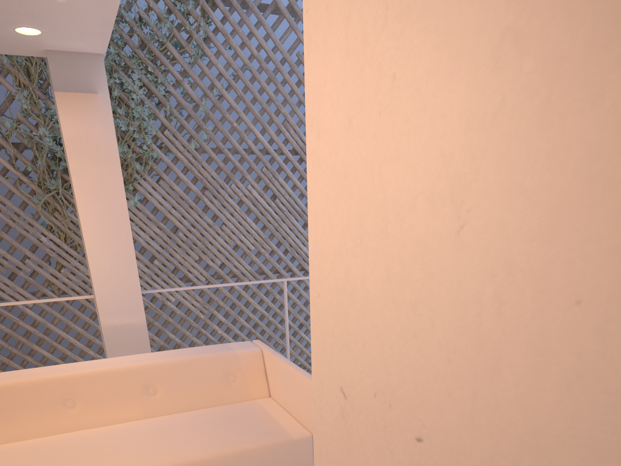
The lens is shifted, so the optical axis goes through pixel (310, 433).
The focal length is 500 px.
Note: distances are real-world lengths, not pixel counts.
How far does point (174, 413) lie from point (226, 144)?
377cm

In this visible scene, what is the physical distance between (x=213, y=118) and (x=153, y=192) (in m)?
0.59

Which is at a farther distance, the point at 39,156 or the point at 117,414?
the point at 39,156

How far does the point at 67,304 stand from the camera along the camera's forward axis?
9.91 feet

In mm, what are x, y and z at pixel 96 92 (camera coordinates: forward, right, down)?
(1461, -626, -998)

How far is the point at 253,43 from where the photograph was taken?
414cm

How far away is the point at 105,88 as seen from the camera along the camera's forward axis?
147 centimetres

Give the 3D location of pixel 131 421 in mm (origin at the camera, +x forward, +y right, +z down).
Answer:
(1444, -519, -36)

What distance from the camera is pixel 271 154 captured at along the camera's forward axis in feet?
10.9

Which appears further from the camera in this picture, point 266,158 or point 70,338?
point 266,158

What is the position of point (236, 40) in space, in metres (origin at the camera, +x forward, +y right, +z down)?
(4.08, -0.61, -3.21)

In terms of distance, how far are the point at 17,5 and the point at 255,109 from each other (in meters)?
2.40

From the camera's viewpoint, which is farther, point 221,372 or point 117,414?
point 221,372

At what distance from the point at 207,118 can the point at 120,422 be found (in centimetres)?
255

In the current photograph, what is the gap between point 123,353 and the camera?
5.79ft

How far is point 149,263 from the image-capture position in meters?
3.18

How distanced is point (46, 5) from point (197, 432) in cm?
100

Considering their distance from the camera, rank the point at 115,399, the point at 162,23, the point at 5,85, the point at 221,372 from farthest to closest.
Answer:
the point at 162,23, the point at 5,85, the point at 221,372, the point at 115,399

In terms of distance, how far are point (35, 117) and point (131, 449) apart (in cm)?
235

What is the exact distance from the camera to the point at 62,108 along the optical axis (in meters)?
1.44

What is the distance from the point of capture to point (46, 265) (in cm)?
290

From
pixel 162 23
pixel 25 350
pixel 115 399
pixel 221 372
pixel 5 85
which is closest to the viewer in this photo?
pixel 115 399

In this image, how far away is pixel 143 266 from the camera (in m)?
3.17
